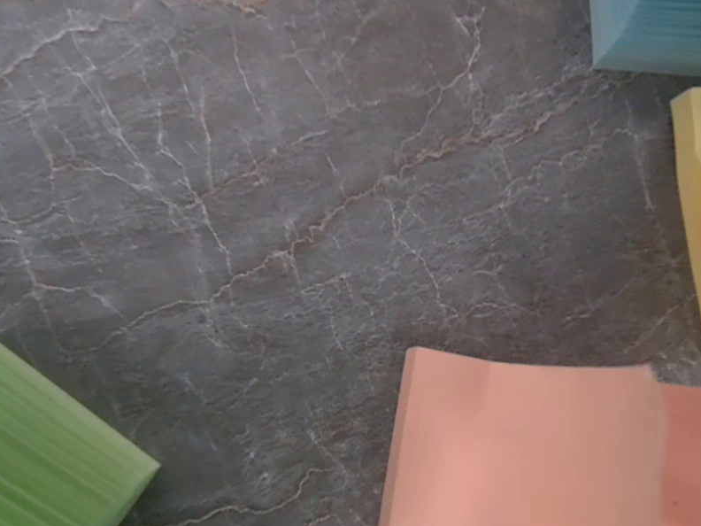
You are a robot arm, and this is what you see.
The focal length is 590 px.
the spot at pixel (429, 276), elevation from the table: 0 mm
